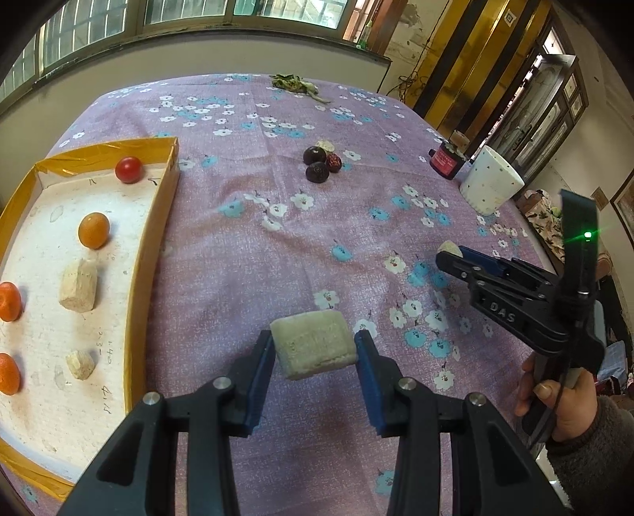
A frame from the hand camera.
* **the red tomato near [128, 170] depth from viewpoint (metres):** 0.18
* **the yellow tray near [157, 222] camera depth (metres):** 0.16
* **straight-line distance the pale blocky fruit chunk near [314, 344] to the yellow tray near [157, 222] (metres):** 0.15
